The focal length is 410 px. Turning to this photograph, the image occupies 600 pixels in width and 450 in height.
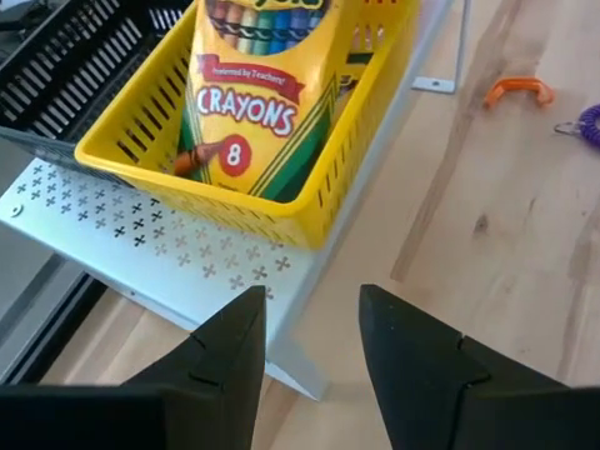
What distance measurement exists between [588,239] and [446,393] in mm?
291

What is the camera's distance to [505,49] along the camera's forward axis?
0.405m

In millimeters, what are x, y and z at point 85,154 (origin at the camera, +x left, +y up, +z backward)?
(89, 29, -164)

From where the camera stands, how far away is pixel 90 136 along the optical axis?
6.66 inches

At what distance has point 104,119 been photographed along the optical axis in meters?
0.174

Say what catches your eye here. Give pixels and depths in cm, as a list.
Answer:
- crayon box (255, 93): 16.6 cm
- black basket (75, 63): 26.0 cm

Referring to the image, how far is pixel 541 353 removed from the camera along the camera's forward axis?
0.263 m

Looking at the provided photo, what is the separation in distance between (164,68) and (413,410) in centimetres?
18.4

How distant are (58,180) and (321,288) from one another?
0.200 metres

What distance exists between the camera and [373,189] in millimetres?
357

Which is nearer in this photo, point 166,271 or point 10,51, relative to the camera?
point 166,271

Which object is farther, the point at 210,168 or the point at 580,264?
the point at 580,264

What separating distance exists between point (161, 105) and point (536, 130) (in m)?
0.308

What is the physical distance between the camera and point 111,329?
0.342m

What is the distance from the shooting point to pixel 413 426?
0.076m

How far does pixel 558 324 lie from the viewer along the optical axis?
26.9cm

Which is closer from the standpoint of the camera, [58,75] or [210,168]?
[210,168]

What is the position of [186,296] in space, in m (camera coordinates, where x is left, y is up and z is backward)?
(0.052, -0.033, -0.184)
